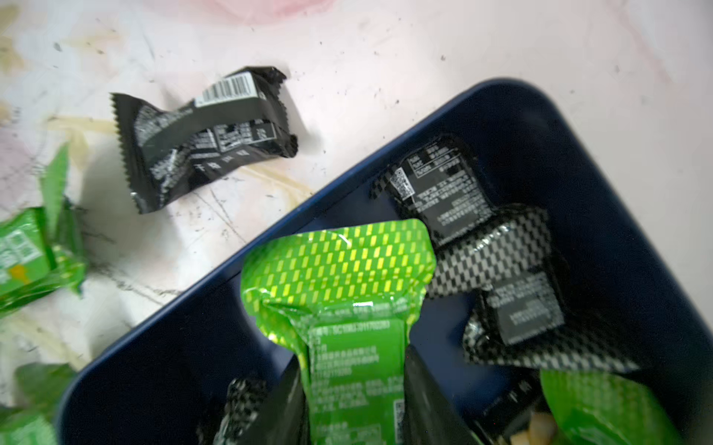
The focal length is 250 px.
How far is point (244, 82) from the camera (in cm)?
12.0
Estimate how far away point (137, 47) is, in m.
0.139
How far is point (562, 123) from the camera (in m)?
0.081
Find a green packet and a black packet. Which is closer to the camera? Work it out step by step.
Green packet: at (332, 292), depth ~ 8.2 cm
Black packet: at (228, 130), depth ~ 11.5 cm
Comparison: 8.2 < 11.5
Closer to the camera: green packet
